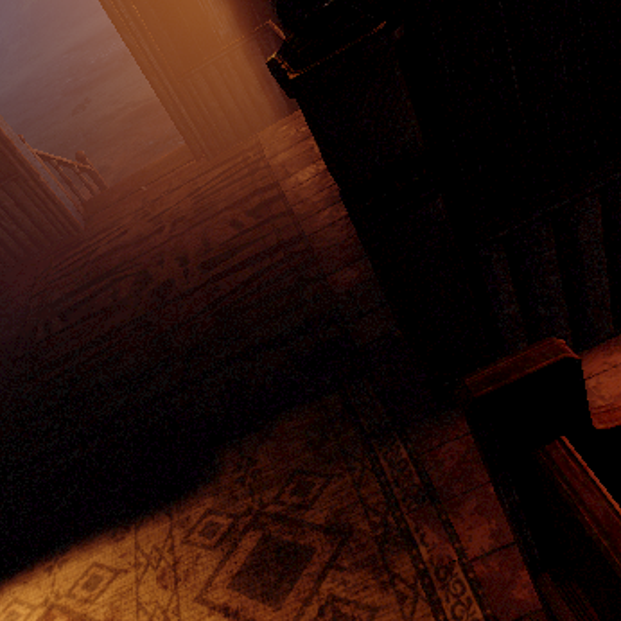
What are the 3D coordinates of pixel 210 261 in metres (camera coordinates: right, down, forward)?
(-0.78, -0.38, 4.37)

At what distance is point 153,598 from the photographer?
101 inches

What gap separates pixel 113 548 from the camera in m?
2.83

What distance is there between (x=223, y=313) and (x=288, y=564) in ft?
5.98

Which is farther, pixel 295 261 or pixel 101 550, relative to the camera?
pixel 295 261

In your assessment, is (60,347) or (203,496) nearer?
(203,496)

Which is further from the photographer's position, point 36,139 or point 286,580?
point 36,139

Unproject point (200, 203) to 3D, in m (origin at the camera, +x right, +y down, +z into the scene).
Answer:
(-1.02, -0.98, 5.16)

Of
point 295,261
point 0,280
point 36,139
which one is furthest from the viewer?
point 36,139

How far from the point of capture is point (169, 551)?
270 centimetres

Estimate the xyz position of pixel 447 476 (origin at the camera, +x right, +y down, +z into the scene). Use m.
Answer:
(0.56, 0.70, 2.48)

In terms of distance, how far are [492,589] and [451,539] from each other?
220 millimetres

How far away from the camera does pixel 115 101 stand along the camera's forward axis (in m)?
12.7

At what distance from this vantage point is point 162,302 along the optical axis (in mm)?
4239

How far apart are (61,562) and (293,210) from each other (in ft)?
9.36

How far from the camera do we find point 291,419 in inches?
117

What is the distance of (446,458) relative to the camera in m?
2.54

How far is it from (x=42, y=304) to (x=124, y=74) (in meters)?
11.2

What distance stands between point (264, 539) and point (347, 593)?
0.46 meters

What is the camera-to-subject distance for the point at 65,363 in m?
4.19

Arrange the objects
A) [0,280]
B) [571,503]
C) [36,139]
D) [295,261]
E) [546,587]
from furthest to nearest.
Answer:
[36,139]
[0,280]
[295,261]
[546,587]
[571,503]

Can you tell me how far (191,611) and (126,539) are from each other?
590 mm

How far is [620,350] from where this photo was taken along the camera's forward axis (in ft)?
8.49
